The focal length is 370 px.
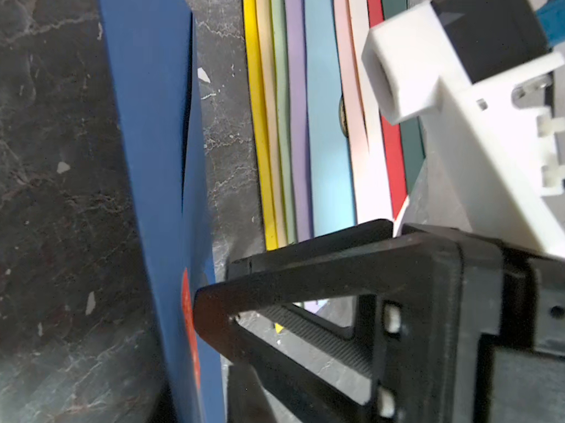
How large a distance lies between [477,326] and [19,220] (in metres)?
0.122

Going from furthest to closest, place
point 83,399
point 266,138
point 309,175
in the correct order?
point 309,175 > point 266,138 > point 83,399

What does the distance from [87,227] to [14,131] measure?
0.119 ft

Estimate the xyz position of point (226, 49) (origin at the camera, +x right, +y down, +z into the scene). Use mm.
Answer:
(-28, -73, 171)

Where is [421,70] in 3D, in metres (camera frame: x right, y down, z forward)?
(0.044, -0.044, 0.129)

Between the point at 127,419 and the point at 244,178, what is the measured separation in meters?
0.110

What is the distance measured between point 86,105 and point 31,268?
0.171ft

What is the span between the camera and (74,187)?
0.362 ft

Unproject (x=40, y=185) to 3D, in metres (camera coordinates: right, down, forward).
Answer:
(-0.074, -0.007, 0.101)

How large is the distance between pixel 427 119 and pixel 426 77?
20 millimetres

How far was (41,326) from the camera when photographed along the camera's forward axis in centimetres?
10.4

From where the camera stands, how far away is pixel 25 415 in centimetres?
10.1

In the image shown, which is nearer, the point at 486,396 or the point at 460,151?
the point at 486,396

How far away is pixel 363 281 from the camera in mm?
108

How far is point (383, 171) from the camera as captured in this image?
33.7 centimetres

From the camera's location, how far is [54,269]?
0.106m

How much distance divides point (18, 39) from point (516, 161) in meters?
0.149

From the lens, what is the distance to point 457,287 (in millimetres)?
97

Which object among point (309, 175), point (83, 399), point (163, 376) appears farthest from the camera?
point (309, 175)

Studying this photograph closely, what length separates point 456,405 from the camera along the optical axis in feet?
0.322

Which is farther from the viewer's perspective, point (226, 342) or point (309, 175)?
point (309, 175)

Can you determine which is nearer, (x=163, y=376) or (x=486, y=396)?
(x=486, y=396)

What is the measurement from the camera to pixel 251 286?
0.116 m
